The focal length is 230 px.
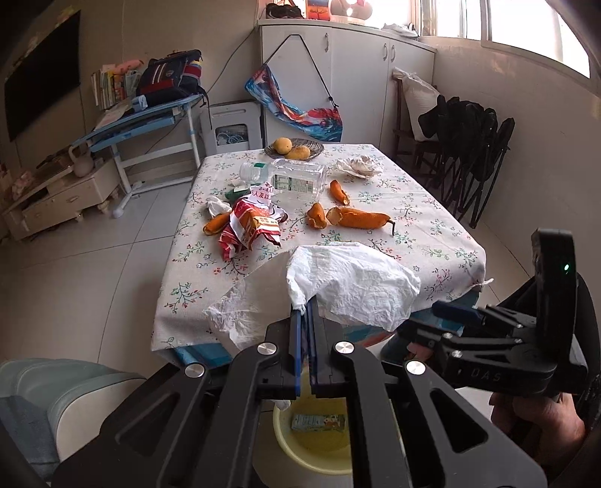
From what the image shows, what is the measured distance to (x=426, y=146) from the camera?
45.95 inches

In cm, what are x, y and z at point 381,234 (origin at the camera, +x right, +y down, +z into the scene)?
(12.5, -1.5, 33.9)

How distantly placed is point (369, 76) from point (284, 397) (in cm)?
159.2

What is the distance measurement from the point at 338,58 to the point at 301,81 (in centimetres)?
27.8

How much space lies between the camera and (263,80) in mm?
1024

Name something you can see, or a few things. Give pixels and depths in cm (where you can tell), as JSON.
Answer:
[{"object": "tabletop", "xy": [432, 233], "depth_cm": 33.6}, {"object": "crumpled white tissue", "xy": [353, 285], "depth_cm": 12.3}, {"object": "clear plastic bottle", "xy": [289, 180]}, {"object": "orange peel", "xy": [361, 218], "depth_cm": 33.5}, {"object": "crumpled paper", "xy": [357, 167], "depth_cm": 45.9}]

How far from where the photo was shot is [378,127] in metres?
1.378

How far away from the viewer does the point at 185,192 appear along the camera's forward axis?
129.3 cm

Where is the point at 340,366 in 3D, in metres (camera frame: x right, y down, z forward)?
(0.013, 0.040, 0.067)

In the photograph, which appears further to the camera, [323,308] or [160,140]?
[160,140]

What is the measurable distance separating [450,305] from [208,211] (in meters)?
0.389

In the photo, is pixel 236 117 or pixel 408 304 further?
pixel 236 117

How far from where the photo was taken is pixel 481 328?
0.159 metres

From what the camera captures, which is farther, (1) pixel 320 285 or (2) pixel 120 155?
(2) pixel 120 155

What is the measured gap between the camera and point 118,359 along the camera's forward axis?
21.02 inches

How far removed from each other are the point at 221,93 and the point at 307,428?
5.528ft

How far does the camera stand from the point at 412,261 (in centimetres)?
29.0

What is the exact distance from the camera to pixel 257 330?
0.111m
